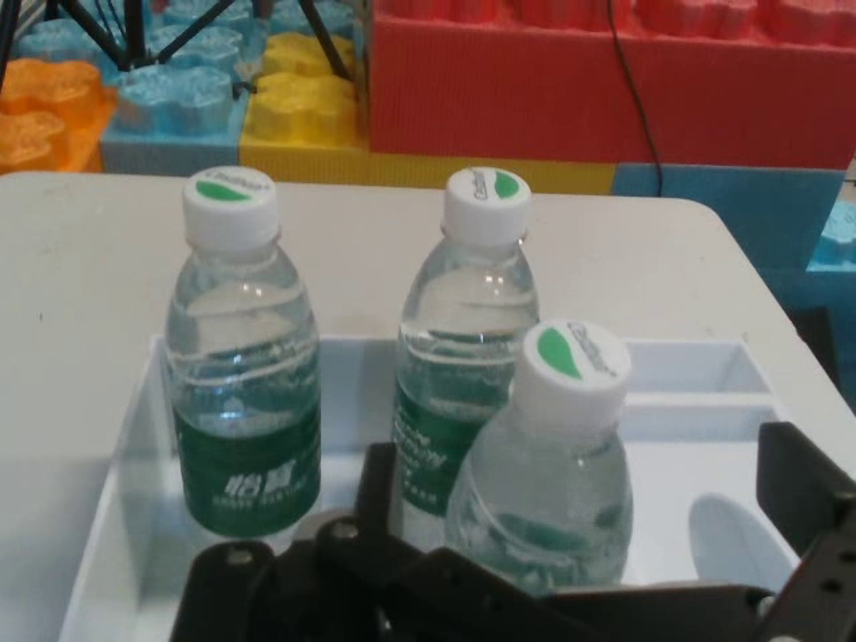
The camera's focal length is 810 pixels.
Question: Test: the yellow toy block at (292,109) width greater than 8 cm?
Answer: Yes.

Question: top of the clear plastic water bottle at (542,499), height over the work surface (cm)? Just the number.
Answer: 18.9

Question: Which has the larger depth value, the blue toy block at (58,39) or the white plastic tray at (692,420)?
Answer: blue toy block

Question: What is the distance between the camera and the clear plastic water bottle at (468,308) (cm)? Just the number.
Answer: 31.5

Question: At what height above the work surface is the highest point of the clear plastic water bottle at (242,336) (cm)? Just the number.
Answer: 18.8

